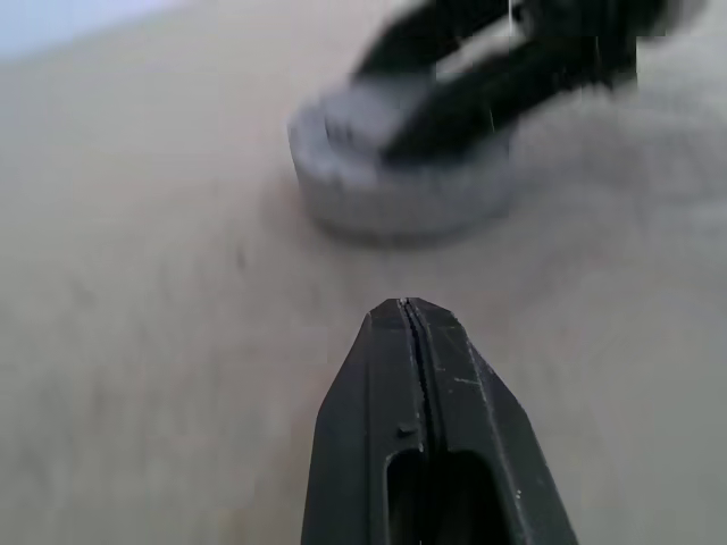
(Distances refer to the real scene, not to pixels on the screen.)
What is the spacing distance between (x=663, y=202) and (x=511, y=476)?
0.17 meters

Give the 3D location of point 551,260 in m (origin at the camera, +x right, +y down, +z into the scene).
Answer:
(0.067, -0.005, 0.160)

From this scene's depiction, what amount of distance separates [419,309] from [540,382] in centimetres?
6.1

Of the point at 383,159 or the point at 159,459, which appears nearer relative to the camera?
the point at 159,459

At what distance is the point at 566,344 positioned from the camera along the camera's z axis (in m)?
0.13

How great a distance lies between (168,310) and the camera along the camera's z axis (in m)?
0.16

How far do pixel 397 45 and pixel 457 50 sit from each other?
2.6cm

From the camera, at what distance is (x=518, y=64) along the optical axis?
0.474 ft

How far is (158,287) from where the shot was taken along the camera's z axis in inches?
6.62

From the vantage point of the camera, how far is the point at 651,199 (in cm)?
18.0

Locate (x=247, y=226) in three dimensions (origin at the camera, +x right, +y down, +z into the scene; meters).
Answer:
(-0.050, -0.021, 0.192)

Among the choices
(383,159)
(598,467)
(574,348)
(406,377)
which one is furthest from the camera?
(383,159)

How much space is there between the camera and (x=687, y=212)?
0.17m

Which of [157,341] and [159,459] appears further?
[157,341]

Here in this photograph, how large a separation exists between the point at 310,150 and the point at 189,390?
0.335 ft

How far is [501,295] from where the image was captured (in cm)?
15.0

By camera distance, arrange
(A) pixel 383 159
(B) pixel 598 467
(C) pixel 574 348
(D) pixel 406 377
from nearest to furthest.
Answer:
1. (D) pixel 406 377
2. (B) pixel 598 467
3. (C) pixel 574 348
4. (A) pixel 383 159

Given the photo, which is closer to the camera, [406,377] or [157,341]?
[406,377]

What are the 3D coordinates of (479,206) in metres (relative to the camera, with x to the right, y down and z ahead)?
(0.044, -0.027, 0.172)

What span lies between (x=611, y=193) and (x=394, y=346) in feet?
0.51

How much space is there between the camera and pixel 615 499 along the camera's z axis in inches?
3.97

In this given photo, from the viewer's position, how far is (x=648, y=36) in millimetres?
154

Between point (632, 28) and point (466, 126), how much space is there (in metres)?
0.06
